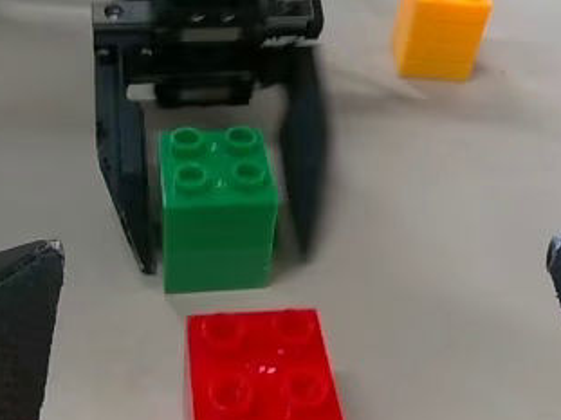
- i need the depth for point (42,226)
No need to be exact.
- About 22 centimeters from the camera.
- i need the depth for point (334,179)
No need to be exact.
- About 25 centimeters from the camera.
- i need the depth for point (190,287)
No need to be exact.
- About 21 centimeters from the camera.
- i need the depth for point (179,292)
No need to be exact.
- About 21 centimeters from the camera.
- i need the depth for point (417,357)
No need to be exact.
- About 21 centimeters from the camera.
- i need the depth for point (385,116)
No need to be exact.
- About 29 centimeters from the camera.
